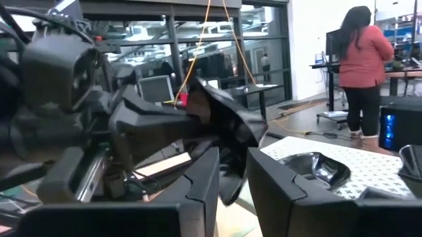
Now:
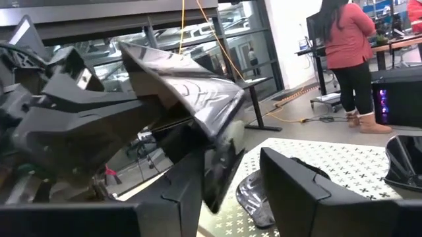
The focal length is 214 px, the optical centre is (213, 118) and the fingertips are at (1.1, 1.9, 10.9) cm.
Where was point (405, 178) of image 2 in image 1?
[414, 176]
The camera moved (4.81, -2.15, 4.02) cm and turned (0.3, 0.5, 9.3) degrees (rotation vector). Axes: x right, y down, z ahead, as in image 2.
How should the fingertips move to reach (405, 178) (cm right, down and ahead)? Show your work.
Same point in image 1: (414, 176)
Lens distortion: small
Without the rotation = (414, 176) rotated by (-0.3, -0.5, -9.3) degrees = (417, 144)
Parallax in y = 144 - 178 = -34 px
Pixels from centre = 144 - 118 = 26 px
Depth = (focal length · move down - pixels from centre · move ahead) / parallax = (214 · (-2.15) - 26 · 4.02) / (-34) = (-460.1 - 104.52) / (-34) = -564.62 / (-34) = 16.6 cm
Right of the camera ≈ 15.1 cm
Down from the camera ≈ 4.7 cm
From the fingertips = (right, down, depth) - fingertips = (15.1, 4.7, 16.6) - (1.1, 1.9, 10.9) = (14.0, 2.8, 5.7) cm
Would closing now pinch that exact spot? no
